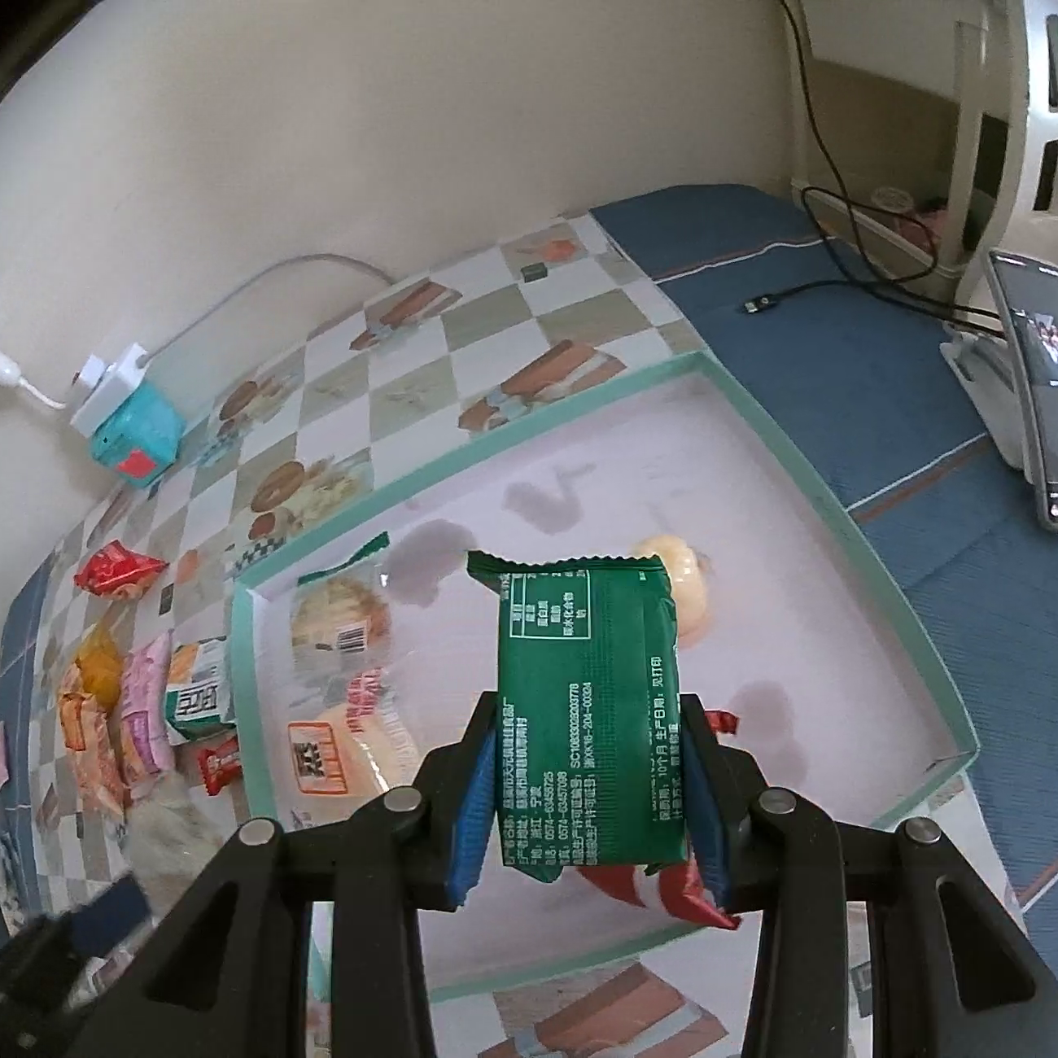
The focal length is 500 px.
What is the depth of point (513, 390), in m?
0.289
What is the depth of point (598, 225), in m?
0.361
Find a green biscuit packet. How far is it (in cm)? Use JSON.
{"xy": [590, 773], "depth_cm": 9.6}
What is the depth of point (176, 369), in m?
0.352
